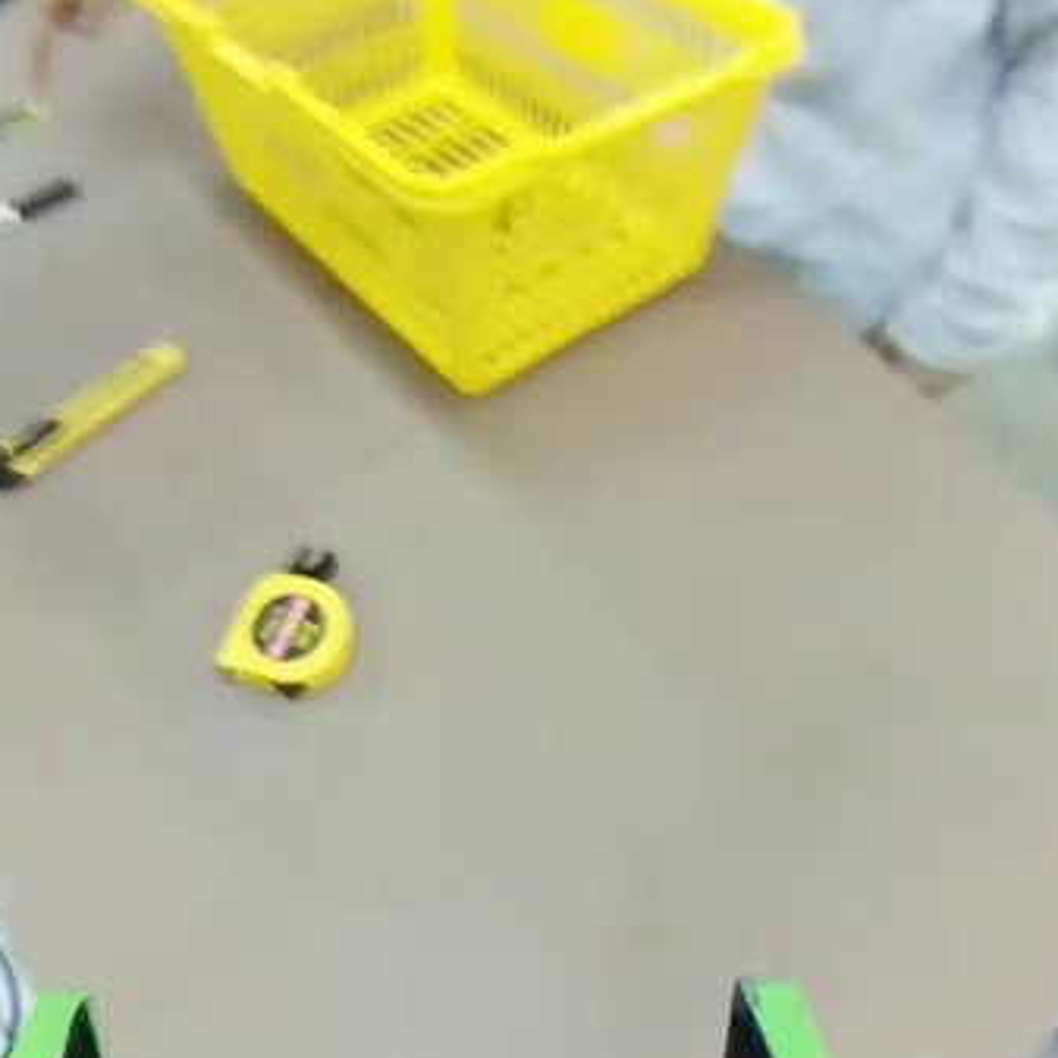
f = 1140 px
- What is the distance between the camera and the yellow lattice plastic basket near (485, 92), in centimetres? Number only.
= 77.3
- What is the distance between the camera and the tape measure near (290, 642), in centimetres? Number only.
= 59.7
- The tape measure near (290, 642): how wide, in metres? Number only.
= 0.068
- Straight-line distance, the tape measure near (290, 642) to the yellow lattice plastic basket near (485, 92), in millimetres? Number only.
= 460
